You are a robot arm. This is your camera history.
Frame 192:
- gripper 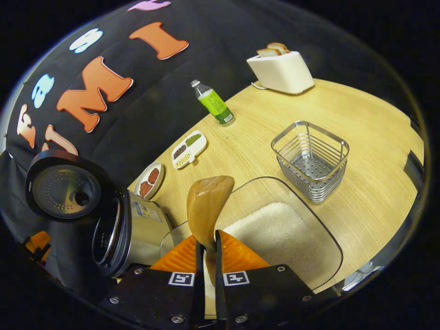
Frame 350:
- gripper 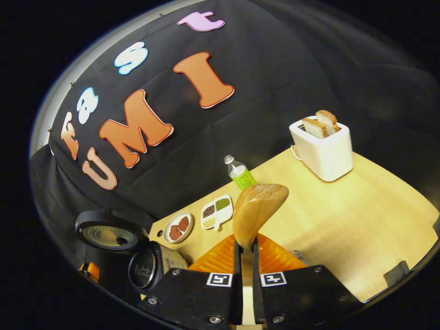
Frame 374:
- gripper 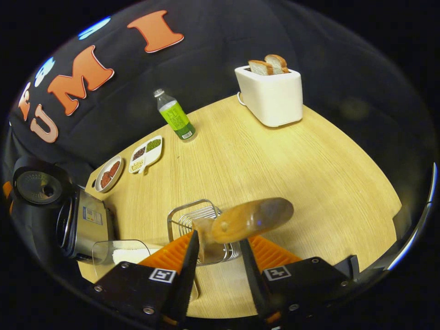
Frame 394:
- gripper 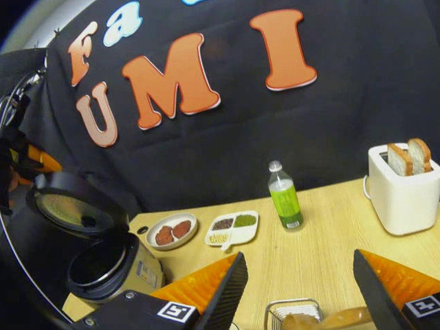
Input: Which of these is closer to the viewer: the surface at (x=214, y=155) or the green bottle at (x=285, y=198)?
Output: The green bottle at (x=285, y=198)
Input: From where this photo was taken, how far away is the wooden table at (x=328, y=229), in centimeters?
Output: Roughly 46.7 centimeters
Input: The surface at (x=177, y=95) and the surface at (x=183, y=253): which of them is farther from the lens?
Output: The surface at (x=177, y=95)
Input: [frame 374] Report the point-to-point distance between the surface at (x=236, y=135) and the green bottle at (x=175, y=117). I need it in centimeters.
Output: Roughly 17.8 centimeters
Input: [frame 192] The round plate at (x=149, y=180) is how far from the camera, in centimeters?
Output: Roughly 56.6 centimeters
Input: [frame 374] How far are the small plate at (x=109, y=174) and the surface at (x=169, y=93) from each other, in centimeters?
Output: Roughly 48.2 centimeters
